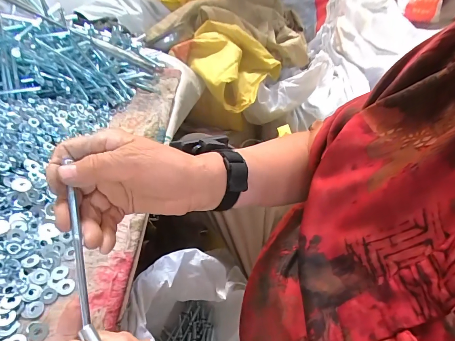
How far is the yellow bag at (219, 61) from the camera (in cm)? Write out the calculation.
Opposite edges: (195, 32), (256, 97)
Real size ~ 21.0 cm
Size in the image = sqrt((256 - 195)**2 + (97 - 32)**2) = 89 px
Focal length ~ 290 px
Depth = focal length * real size / size in the image = 290 * 21.0 / 89 = 68.4 cm
